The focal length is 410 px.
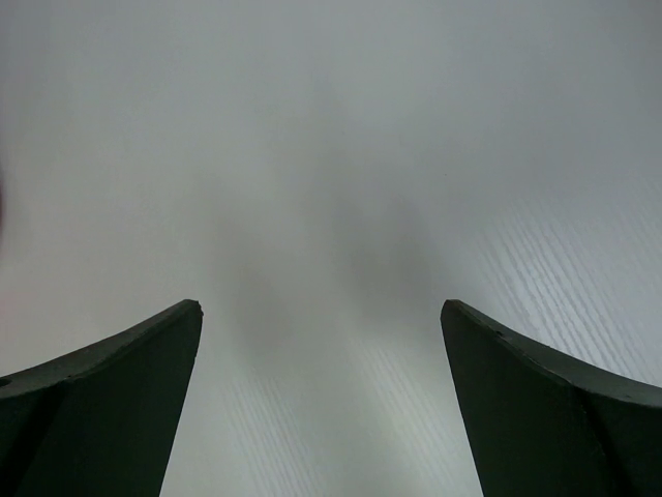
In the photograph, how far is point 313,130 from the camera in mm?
288

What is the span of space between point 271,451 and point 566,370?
9.80 inches

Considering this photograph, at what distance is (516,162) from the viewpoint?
0.25 meters

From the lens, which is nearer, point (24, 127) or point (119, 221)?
point (119, 221)

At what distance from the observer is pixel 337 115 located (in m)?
0.28

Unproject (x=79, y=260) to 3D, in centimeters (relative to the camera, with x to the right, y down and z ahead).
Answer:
(-21.7, 0.7, 34.6)

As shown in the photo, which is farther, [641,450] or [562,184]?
[562,184]

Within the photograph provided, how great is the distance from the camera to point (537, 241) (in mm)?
242

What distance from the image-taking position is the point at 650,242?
0.737 ft

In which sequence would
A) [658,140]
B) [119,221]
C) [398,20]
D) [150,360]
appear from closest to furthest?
[150,360] → [658,140] → [398,20] → [119,221]

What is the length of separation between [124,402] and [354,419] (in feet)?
0.67

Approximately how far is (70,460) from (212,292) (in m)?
0.24

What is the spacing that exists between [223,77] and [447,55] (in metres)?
0.17

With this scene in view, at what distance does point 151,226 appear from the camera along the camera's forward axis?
32.6cm

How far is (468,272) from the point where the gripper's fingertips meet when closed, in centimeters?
13.6

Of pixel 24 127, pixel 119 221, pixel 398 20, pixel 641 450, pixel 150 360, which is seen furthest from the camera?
pixel 24 127

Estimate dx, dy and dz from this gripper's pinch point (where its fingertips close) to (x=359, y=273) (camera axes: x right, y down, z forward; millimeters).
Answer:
(23, -5, 124)

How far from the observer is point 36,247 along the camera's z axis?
0.36m

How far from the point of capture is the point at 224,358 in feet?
0.98

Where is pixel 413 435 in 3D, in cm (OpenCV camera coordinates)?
(5.3, 11.7, 25.7)

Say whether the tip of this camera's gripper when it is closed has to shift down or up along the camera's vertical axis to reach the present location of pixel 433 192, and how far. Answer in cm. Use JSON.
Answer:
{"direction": "up", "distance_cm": 5.8}

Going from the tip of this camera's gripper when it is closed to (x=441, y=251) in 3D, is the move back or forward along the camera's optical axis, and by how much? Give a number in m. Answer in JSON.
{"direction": "forward", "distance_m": 0.108}

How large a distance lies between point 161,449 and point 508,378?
0.315 ft

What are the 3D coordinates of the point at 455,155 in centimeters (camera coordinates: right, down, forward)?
(7.9, -6.1, 25.7)

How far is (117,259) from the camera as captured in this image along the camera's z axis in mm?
334

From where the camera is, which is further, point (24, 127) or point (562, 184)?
point (24, 127)

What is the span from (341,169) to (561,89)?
14.3 cm
